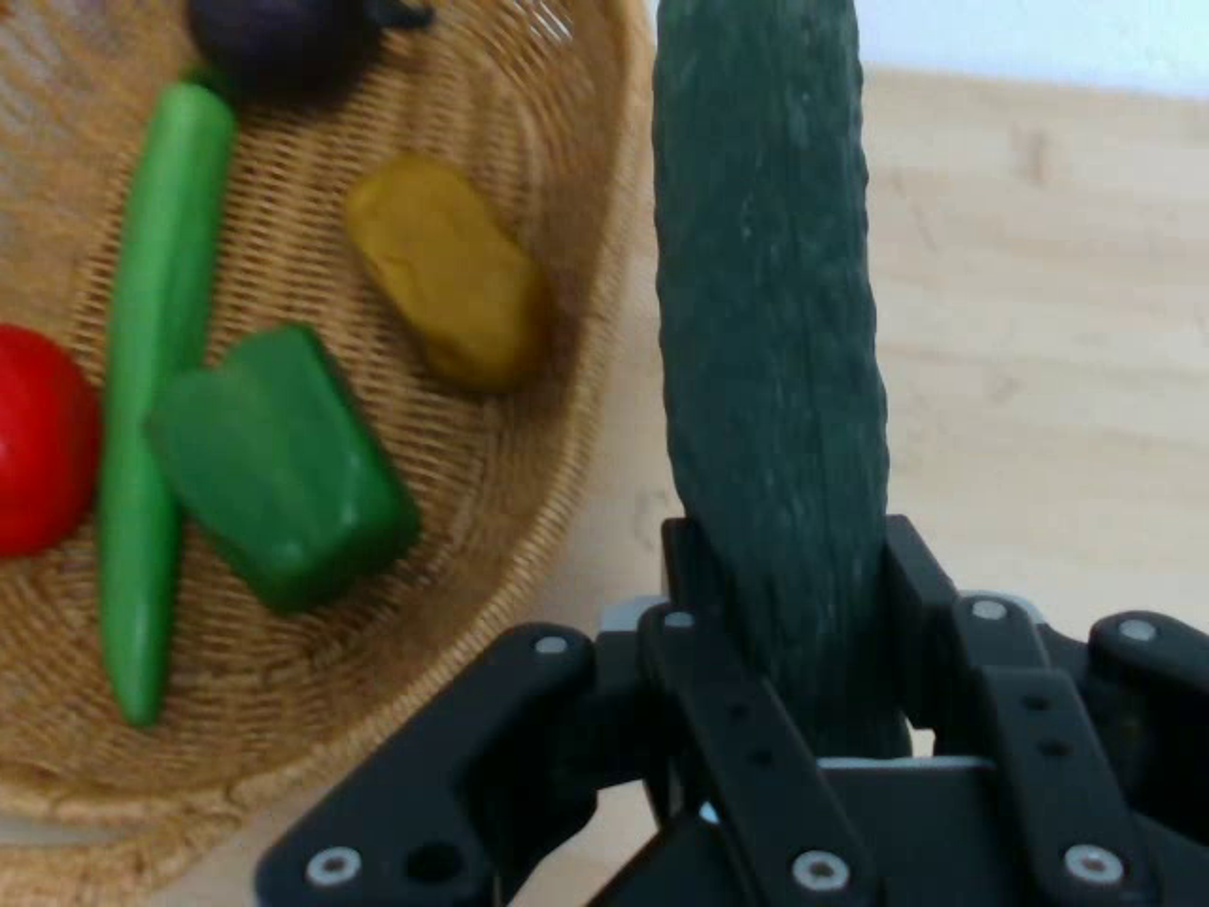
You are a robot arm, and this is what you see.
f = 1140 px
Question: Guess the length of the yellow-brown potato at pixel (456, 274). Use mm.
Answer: 90mm

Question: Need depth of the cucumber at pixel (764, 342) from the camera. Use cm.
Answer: 18cm

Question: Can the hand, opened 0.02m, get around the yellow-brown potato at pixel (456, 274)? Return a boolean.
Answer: false

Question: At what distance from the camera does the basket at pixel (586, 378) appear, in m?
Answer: 0.34m

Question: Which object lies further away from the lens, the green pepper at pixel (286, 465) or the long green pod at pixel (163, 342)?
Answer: the long green pod

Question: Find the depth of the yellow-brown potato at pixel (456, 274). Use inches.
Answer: 14in

